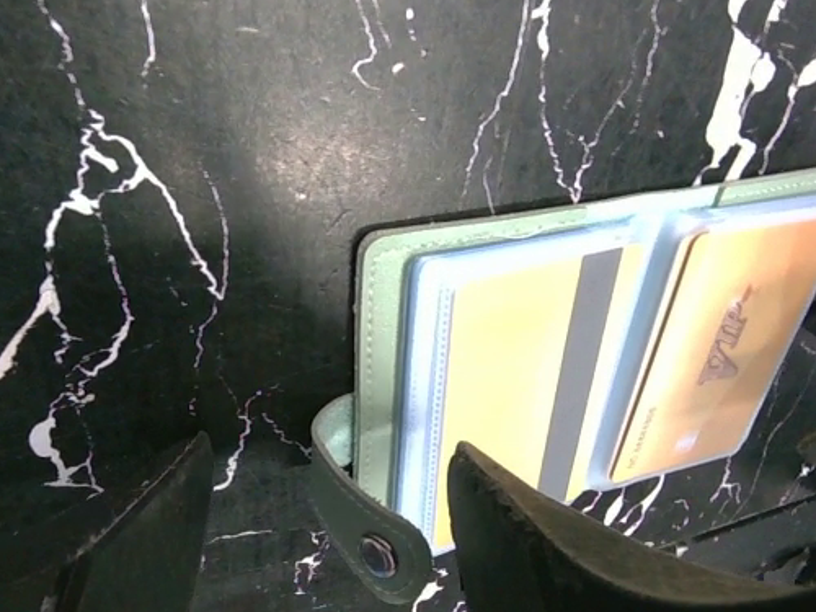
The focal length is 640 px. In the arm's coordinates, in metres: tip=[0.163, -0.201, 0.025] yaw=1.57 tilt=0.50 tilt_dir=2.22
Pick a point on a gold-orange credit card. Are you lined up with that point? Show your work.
Gold-orange credit card: at (746, 283)
Spot straight below the gripper: (326, 451)
Offset right in the picture ≈ 0.126 m
Offset up in the picture ≈ 0.022 m
Picture right, in the arm's axes = (cos(yaw), sin(yaw)) = (cos(1.57), sin(1.57)) = (0.001, 1.000)
Picture up, in the arm's axes = (-sin(yaw), cos(yaw)) = (-1.000, 0.001)
Move = offset right × picture right + offset up × picture up = 0.126 × (0.001, 1.000) + 0.022 × (-1.000, 0.001) = (-0.022, 0.126) m
New position = tip + move = (0.163, -0.201) + (-0.022, 0.126) = (0.141, -0.075) m
Distance to move = √((-0.022)² + 0.126²) = 0.128 m
Lined up (within 0.02 m)? 0.128 ≥ 0.02, so no
